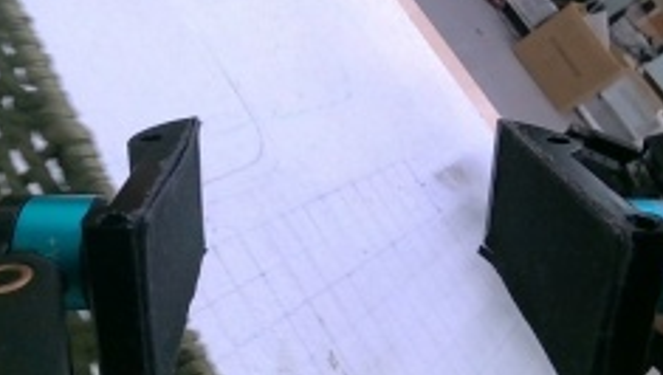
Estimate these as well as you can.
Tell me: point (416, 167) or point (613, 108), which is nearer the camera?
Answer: point (416, 167)
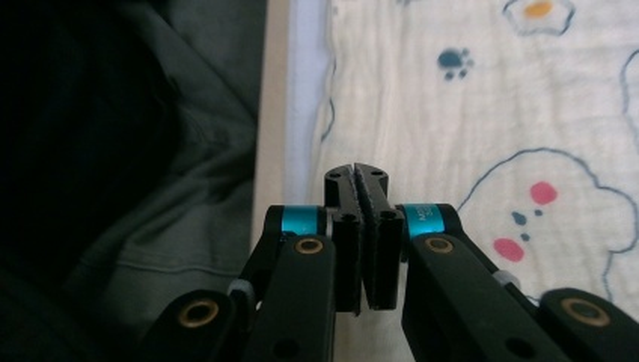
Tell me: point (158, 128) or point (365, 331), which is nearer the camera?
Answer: point (365, 331)
